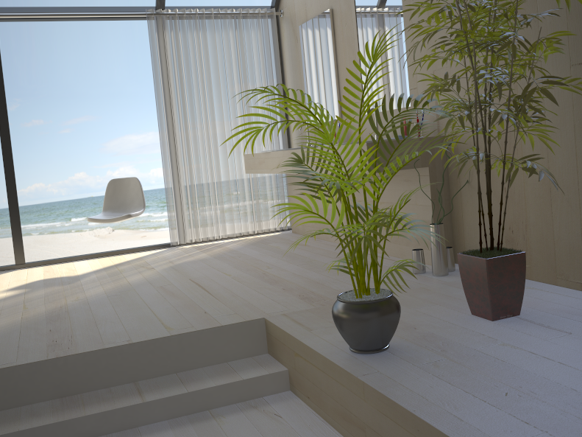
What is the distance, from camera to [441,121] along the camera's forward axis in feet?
12.7

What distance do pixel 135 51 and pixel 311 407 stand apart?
14196 mm

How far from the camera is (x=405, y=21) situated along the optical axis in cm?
410

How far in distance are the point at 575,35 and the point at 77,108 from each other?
14020 mm

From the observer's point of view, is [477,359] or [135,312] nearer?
[477,359]

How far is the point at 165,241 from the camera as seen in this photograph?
16.0m

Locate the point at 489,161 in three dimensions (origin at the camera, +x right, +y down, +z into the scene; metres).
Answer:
(0.83, -0.24, 2.70)

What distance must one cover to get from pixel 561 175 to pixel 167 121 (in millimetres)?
3690

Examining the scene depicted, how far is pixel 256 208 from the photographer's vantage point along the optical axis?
6.11 metres

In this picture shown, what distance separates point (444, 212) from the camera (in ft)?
11.8

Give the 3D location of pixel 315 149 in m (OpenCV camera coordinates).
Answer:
(0.08, -0.24, 2.26)

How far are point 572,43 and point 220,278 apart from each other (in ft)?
8.07

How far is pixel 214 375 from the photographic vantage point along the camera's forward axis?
2881mm

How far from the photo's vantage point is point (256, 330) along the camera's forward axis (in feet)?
10.1

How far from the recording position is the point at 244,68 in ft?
19.5

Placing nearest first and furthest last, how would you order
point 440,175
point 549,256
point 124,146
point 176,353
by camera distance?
point 176,353
point 549,256
point 440,175
point 124,146

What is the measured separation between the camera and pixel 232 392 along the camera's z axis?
109 inches

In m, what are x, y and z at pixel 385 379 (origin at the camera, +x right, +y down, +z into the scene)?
(0.31, 0.52, 2.15)

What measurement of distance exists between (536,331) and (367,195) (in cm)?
223

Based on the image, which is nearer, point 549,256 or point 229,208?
point 549,256

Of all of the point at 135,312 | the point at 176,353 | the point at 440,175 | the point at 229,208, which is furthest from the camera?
the point at 229,208

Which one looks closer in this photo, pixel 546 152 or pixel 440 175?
pixel 546 152

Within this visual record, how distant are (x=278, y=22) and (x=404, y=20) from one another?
230 cm
